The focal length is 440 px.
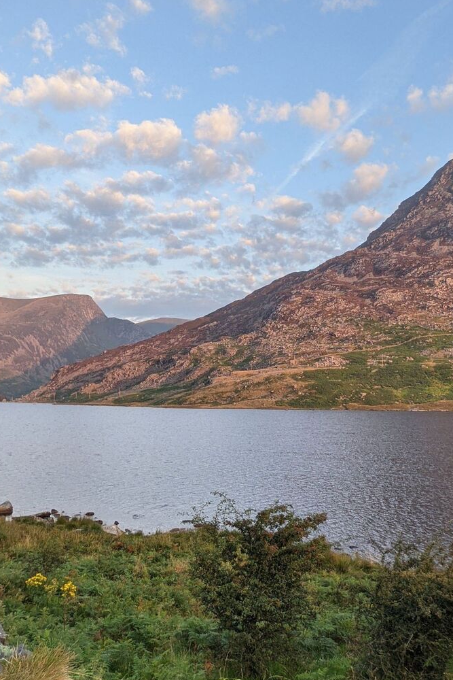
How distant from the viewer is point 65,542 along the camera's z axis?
2476cm

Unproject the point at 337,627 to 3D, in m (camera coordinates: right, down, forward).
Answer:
(3.28, 8.48, 13.09)

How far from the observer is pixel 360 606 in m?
10.7

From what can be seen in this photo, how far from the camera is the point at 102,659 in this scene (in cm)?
1003

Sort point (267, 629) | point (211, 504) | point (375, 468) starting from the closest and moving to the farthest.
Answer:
point (267, 629) < point (211, 504) < point (375, 468)

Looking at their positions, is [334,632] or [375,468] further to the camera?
[375,468]

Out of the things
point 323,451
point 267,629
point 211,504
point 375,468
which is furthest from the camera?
point 323,451

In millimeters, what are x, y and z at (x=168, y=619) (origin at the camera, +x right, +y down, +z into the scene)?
(-1677, 8298, 13346)

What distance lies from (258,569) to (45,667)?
5458mm

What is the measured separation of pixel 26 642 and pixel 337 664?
23.4ft

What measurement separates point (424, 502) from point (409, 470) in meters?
17.0

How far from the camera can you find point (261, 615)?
10.7 metres

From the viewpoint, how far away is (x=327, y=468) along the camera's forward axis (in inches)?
2497

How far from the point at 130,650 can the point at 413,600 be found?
6.77m

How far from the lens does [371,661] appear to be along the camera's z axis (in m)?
9.39

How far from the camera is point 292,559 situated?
11.5 m

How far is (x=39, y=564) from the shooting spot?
18526 millimetres

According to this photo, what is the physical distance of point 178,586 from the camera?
709 inches

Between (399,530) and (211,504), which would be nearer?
(399,530)

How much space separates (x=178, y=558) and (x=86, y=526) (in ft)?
38.2

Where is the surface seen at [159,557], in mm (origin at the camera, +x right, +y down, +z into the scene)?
(-3450, 11518, 23621)

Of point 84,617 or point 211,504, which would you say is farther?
point 211,504

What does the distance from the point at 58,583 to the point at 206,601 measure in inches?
290
